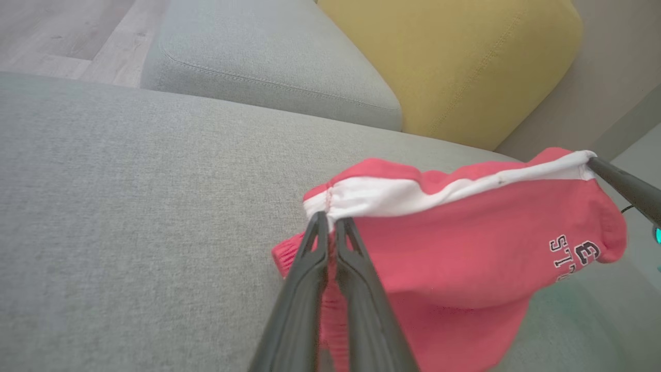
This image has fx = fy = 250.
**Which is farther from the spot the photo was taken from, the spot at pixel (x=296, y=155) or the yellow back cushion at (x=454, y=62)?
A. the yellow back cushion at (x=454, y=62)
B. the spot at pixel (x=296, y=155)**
A. the yellow back cushion at (x=454, y=62)

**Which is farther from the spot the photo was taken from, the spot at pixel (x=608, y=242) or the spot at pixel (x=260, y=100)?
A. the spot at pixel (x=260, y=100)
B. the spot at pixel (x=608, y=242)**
A. the spot at pixel (x=260, y=100)

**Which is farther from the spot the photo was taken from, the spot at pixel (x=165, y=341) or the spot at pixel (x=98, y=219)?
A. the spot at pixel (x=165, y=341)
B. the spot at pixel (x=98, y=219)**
B. the spot at pixel (x=98, y=219)

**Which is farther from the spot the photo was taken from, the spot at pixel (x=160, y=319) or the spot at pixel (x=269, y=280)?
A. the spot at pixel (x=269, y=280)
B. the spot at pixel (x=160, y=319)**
A. the spot at pixel (x=269, y=280)

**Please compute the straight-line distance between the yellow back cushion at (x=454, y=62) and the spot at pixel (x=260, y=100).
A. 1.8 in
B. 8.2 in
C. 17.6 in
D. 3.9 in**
C. 17.6 in

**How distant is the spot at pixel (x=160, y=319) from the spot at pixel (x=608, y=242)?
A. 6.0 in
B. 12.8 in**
B. 12.8 in

